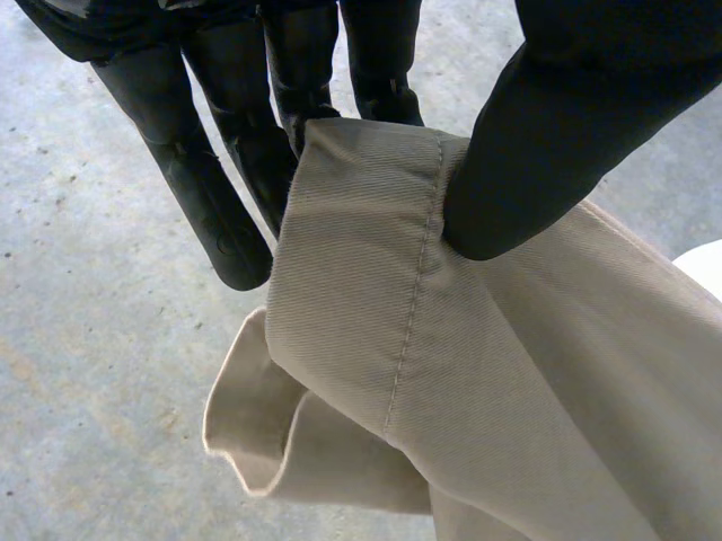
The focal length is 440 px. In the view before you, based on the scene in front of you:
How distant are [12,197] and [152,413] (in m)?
0.385

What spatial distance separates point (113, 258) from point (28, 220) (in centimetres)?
13.3

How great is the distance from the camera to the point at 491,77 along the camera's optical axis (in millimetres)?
902

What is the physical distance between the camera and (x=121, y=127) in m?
0.713

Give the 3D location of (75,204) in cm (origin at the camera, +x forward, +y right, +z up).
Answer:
(67.1, -43.9, 10.7)

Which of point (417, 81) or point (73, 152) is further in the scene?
point (417, 81)

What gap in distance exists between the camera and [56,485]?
0.583 meters

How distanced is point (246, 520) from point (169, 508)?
0.346 feet

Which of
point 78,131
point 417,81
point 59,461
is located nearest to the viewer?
point 59,461

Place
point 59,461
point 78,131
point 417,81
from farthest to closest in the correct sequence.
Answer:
point 417,81 → point 78,131 → point 59,461

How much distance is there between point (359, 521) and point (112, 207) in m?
0.606

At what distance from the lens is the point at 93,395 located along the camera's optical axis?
617 mm

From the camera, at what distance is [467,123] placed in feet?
2.831

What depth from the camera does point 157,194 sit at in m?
0.701

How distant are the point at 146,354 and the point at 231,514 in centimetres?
25.9

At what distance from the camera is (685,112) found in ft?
3.266

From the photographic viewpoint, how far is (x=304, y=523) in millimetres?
635

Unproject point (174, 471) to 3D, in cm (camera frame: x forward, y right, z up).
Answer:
(61.5, -26.3, -27.7)

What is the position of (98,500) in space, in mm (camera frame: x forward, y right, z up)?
(589, -354, -305)

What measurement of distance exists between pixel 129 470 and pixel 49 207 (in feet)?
1.328

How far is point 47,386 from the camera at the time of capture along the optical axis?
608mm

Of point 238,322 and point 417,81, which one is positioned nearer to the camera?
point 238,322
